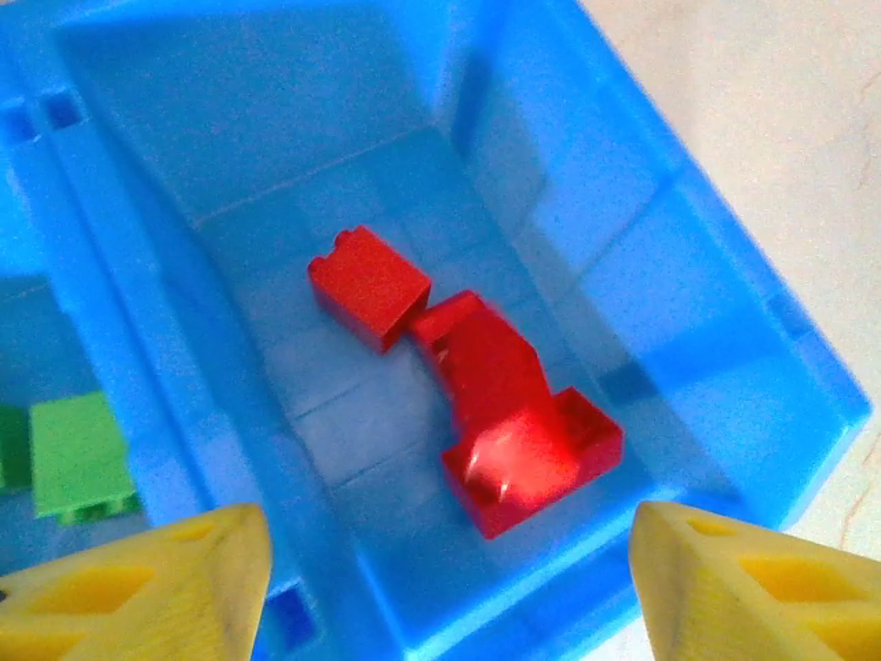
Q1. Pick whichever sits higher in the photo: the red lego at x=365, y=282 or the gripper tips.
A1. the red lego at x=365, y=282

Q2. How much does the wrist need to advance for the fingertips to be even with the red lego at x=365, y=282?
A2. 12.9 cm

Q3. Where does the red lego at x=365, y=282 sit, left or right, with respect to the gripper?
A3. left

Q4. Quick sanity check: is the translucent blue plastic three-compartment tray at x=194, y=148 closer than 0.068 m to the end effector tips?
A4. no

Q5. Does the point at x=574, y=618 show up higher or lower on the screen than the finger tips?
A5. lower

